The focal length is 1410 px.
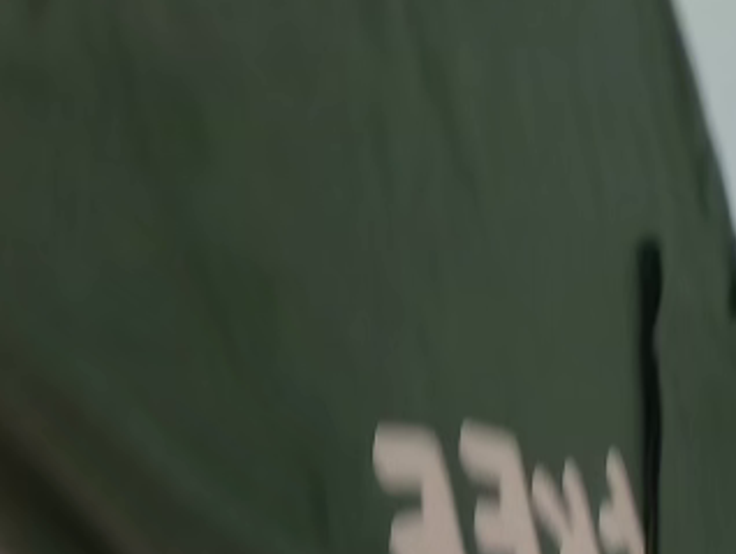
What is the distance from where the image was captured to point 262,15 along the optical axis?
1.122 ft

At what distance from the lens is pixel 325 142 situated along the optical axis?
1.139 ft

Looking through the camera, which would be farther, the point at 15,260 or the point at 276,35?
the point at 276,35

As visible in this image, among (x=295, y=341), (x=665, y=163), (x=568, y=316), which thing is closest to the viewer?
(x=295, y=341)

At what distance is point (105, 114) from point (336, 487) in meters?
0.09

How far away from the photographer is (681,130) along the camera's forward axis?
2.012 ft

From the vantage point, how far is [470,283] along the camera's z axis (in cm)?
39.3

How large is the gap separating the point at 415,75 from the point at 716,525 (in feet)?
0.68

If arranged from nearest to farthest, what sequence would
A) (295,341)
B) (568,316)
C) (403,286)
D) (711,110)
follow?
(295,341) < (403,286) < (568,316) < (711,110)

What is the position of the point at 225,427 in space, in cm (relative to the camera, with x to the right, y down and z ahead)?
(-2.8, 3.0, 27.7)

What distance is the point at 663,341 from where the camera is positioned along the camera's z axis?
1.674 feet

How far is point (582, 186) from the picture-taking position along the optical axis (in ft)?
1.62

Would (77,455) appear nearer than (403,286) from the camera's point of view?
Yes

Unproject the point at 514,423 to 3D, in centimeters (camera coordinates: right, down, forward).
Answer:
(4.1, 4.0, 38.8)

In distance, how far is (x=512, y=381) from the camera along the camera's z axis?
0.40 m

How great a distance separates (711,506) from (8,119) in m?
0.33

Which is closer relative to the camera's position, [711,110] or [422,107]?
[422,107]

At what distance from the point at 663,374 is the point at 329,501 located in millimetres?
231

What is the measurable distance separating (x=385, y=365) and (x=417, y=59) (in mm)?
110

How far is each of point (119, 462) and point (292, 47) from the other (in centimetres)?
14.5

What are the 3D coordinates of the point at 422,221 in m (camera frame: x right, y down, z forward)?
(0.015, -0.015, 0.380)

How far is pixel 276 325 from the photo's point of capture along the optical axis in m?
0.30

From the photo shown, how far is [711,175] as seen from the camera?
24.72 inches
